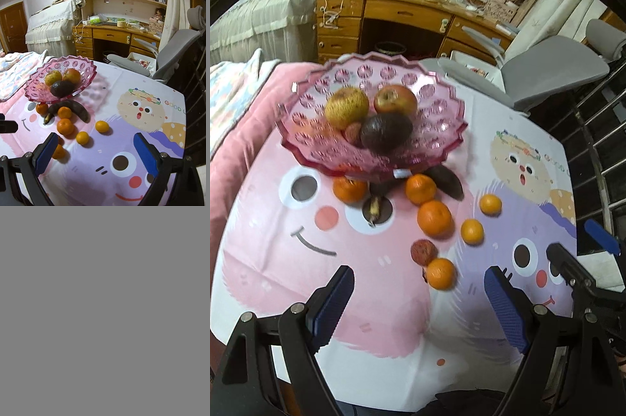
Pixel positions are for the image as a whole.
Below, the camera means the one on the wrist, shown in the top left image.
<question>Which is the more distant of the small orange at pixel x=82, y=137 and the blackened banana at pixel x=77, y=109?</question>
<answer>the blackened banana</answer>
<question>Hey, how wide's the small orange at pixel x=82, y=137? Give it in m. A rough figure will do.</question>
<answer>0.03 metres</answer>
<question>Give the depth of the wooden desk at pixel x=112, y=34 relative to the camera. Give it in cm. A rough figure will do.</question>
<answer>94 centimetres</answer>
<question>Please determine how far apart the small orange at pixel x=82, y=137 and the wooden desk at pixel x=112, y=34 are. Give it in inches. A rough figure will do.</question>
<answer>46 inches</answer>
